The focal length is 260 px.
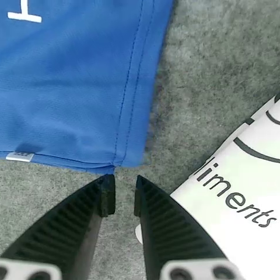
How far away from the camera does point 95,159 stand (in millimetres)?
191

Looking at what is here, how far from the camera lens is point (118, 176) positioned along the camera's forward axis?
205 mm

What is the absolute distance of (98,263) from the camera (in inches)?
9.66

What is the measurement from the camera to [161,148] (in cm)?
19.4

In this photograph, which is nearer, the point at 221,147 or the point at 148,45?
the point at 148,45

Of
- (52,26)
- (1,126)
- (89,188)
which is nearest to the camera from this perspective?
(89,188)

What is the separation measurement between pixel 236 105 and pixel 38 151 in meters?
0.144

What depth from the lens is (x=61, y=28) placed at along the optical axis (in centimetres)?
16.0

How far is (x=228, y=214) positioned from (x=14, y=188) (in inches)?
6.55

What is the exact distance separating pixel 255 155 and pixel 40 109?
0.146 metres

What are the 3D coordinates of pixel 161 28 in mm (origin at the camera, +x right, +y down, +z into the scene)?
(13, -67, 158)

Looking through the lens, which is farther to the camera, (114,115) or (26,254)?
(114,115)

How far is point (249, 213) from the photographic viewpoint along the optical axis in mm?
192

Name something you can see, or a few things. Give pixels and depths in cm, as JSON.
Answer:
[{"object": "white shirt", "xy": [250, 192], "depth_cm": 18.5}]

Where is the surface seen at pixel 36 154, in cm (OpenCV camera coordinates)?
(-7.6, 1.1, 19.2)

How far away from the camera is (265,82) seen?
0.174m

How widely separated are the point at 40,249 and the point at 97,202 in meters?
0.034

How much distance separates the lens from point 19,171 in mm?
203
